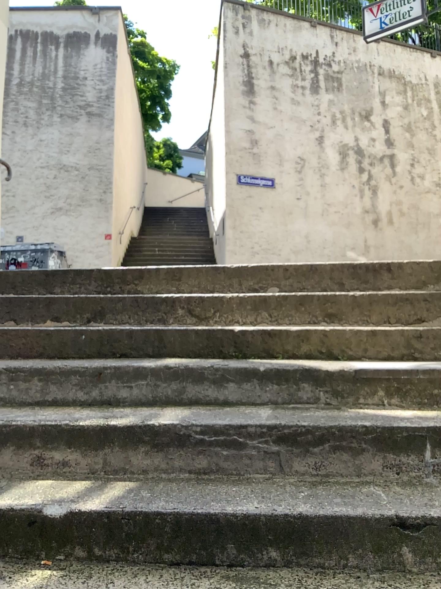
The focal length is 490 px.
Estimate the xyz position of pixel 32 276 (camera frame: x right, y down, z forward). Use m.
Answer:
(-1.10, -0.10, 2.88)

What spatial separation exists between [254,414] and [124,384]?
22.0 inches

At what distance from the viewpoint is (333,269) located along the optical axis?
2.71 meters

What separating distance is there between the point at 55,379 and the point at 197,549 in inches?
38.5

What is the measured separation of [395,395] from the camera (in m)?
1.87

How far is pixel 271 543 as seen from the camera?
132cm

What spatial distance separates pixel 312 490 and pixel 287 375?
1.79 ft

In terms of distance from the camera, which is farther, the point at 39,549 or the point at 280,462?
the point at 280,462

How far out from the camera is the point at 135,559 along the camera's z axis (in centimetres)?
133

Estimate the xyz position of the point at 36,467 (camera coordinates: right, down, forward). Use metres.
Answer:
(-0.61, 0.58, 1.64)

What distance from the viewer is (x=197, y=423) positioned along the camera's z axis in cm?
165

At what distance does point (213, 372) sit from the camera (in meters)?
1.97

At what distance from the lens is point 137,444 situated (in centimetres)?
166

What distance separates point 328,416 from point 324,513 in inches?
15.9

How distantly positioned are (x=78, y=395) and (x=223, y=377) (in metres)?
0.58

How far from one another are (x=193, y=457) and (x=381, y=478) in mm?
598

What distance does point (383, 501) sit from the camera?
1377mm

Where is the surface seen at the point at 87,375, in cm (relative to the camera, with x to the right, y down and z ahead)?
(-54, 33, 200)

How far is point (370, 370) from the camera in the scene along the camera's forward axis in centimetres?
191
